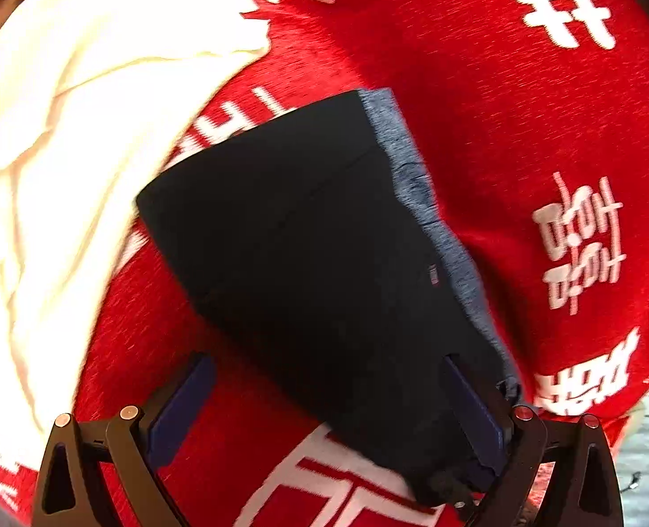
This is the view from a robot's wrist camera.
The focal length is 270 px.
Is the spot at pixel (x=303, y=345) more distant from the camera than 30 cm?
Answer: no
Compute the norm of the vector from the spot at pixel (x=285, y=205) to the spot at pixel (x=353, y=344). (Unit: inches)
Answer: 3.8 in
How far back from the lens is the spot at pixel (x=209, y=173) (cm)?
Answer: 13.2 cm
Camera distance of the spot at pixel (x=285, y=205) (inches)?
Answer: 6.1 in
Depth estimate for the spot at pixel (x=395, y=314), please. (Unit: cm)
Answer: 19.6 cm
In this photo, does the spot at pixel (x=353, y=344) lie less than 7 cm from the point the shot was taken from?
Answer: no
